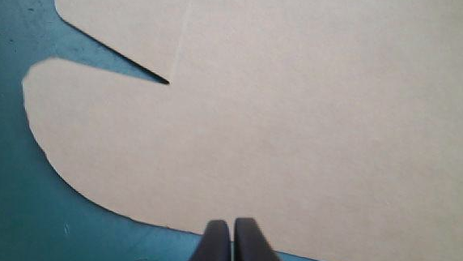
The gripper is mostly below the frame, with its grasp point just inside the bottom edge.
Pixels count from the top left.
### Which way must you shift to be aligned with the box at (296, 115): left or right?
right

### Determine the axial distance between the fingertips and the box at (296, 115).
approx. 197 millimeters

